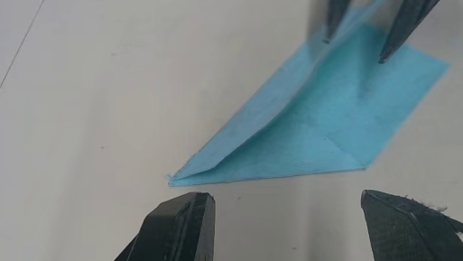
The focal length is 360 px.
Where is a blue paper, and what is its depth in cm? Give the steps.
Position in the image: (328, 111)
Edge pixels: (282, 67), (373, 158)
Apparent size = √((373 - 282)² + (158 - 67)²) = 129 px
Actual size ≈ 7.0 cm
Depth = focal length · actual size / apparent size = 360 · 7.0 / 129 = 19.5 cm
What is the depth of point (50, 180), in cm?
18.6
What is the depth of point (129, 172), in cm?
18.2
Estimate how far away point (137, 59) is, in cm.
21.4
